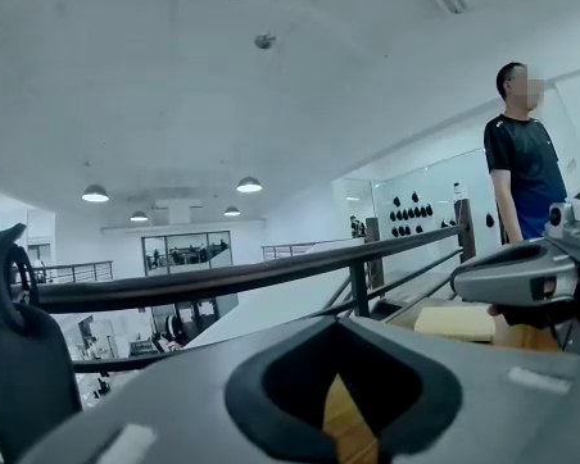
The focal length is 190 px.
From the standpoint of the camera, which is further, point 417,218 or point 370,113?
point 417,218

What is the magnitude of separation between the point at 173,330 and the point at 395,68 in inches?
277.70

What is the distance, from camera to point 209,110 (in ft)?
8.81

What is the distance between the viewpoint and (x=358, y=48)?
70.47 inches

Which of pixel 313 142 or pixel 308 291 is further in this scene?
pixel 313 142

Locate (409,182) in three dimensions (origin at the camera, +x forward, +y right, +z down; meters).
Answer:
(3.513, 2.515, -1.057)

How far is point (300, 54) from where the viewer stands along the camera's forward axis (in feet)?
6.35

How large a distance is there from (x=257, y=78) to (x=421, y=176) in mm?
3457

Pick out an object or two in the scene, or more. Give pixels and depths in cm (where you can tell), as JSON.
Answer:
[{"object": "dark railing", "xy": [241, 277], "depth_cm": 54.1}, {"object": "standing person", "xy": [520, 155]}]

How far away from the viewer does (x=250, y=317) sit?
1808 mm

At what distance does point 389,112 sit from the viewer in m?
1.89

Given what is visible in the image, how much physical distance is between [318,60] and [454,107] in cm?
182.7

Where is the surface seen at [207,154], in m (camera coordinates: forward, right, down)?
(3.731, -1.710, -1.527)

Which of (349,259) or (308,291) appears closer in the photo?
(349,259)

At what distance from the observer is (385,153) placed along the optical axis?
2.15 metres

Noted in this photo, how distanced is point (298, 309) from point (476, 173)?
362.5cm

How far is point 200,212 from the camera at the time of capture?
5242mm

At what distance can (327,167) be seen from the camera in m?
3.03
